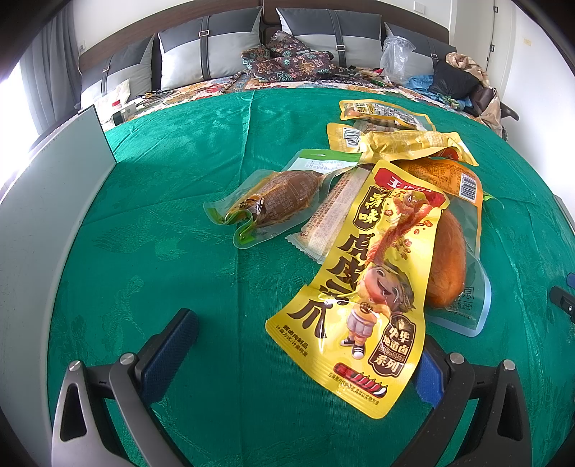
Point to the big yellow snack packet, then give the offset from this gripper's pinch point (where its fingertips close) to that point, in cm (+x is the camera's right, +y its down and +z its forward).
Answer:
[363, 287], offset (3.3, -1.7, -3.8)

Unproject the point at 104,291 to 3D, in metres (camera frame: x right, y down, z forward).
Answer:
(-0.136, 0.033, 0.117)

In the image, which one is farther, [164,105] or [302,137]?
[164,105]

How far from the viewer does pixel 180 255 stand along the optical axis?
136mm

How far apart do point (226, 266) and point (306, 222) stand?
2.27 inches

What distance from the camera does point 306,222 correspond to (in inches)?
5.54

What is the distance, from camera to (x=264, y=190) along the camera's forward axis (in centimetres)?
13.6

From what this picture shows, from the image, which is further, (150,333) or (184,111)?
(184,111)

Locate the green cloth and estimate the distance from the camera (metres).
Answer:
(187,187), 0.179 metres

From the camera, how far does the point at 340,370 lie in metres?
0.08

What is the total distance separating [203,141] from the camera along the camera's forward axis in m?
0.23

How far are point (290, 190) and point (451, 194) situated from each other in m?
0.15

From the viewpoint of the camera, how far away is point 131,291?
0.392ft

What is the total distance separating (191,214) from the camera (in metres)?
0.16

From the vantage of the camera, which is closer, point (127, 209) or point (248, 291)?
point (248, 291)

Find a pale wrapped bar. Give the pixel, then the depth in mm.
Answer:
(334, 212), 138 mm

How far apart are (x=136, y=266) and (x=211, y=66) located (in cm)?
111.8

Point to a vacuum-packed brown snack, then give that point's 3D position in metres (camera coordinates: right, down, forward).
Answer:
[273,201], at (-0.010, -0.028, 0.133)

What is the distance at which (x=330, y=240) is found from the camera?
12.7 centimetres

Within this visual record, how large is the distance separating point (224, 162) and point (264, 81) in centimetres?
72.7

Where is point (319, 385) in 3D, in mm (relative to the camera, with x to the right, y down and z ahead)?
(14, 67, 92)
